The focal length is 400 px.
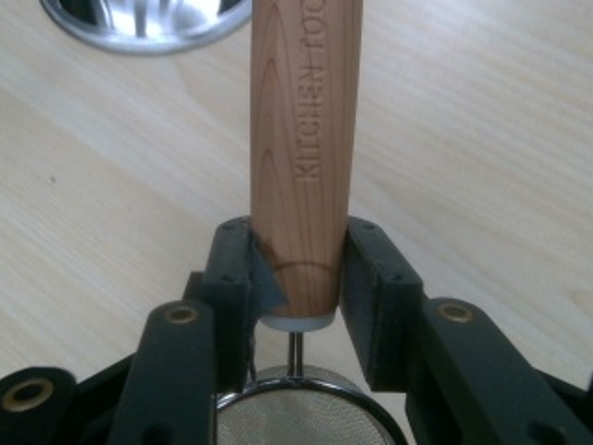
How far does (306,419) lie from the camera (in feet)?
0.306

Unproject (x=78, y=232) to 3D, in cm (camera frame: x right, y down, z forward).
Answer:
(-10.6, 0.5, 18.6)

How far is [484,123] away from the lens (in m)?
0.220

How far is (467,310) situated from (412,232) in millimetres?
123

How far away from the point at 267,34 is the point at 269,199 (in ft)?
0.115

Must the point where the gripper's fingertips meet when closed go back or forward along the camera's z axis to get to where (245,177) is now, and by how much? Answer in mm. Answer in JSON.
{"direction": "forward", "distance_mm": 89}

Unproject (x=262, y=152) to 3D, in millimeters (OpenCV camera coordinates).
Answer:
(-8, -16, 90)

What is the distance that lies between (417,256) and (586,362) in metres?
0.079

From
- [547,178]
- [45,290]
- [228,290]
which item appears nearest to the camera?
[228,290]

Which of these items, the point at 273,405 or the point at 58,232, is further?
the point at 58,232

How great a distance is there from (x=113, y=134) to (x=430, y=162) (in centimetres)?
16.5

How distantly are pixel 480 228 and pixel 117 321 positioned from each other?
0.569 feet

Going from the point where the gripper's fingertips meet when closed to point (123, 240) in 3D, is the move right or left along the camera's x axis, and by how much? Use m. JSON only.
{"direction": "left", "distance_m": 0.081}

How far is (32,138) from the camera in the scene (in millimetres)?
203

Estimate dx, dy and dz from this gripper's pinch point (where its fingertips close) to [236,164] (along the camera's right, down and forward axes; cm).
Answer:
(-2.9, -3.6, 9.1)

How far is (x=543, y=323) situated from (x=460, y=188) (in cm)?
7.0

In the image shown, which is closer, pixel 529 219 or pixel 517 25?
pixel 529 219

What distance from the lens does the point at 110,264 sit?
0.182 meters

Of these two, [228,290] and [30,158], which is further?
[30,158]

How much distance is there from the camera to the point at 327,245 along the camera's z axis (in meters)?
0.094

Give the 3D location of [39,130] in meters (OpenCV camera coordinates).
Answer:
(-0.139, -0.050, 0.205)

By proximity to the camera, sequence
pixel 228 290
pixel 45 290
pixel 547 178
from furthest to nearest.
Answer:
1. pixel 547 178
2. pixel 45 290
3. pixel 228 290

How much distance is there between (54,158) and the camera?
199 mm

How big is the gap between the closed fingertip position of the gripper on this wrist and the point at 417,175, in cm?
11.7

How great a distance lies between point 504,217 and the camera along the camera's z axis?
20.2cm

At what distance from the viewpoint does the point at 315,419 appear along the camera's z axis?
0.306 ft

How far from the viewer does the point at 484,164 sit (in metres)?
0.212
